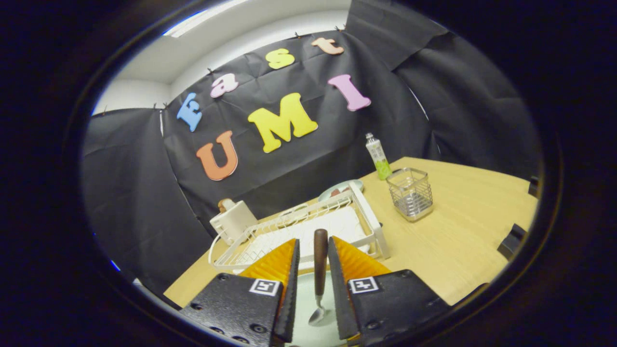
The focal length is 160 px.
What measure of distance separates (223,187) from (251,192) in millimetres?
203

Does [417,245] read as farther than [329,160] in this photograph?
No

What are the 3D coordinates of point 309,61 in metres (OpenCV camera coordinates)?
(-0.024, -0.873, 0.734)

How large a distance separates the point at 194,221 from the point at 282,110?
1.040 m

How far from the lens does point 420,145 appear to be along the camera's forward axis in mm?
821

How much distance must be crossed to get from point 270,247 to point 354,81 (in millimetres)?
1062

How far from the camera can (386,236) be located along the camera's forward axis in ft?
0.852

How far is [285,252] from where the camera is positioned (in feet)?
0.370

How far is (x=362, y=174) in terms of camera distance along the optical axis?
86.2 cm

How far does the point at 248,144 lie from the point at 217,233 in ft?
2.503

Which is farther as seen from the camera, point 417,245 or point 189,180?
point 189,180

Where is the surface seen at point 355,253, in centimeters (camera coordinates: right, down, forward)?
(3.4, 6.9, 10.6)

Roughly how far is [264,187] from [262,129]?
382 millimetres

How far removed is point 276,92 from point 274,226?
0.833m

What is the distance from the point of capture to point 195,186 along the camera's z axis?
853 mm

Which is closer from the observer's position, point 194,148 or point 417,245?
point 417,245

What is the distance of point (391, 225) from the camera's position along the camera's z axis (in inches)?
11.26

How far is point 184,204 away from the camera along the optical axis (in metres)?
0.798

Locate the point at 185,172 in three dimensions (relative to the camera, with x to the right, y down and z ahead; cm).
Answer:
(-91.2, -4.2, 83.3)

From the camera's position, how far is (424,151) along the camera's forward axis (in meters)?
0.824

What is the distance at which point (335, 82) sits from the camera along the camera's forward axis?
30.21 inches
